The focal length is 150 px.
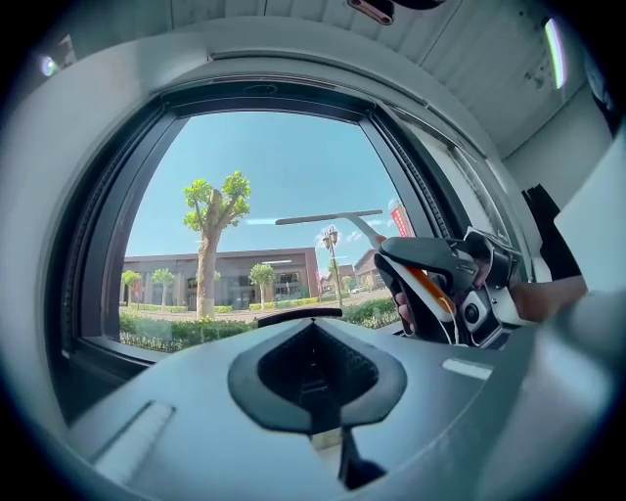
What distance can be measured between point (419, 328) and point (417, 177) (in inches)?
14.50

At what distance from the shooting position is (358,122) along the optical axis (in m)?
0.492

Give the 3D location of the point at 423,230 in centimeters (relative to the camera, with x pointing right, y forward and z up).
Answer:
(27.2, 31.3, 4.2)

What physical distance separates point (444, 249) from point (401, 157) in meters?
0.367

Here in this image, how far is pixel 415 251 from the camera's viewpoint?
13.8cm

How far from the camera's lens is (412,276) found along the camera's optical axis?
0.445 ft

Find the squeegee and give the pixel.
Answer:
[329,215]

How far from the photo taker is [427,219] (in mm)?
300

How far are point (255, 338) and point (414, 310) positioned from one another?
151mm

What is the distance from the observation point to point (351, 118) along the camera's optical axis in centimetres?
47.2

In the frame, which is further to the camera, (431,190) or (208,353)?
(431,190)

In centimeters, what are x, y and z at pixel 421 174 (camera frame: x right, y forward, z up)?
(28.5, 31.3, 19.1)

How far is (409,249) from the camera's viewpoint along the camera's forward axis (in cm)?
14.3

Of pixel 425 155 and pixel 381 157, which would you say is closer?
pixel 425 155

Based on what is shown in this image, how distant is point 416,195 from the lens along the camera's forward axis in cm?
32.2

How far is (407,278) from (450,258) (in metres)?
0.050

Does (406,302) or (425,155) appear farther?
(425,155)

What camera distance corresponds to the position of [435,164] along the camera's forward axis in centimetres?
32.0
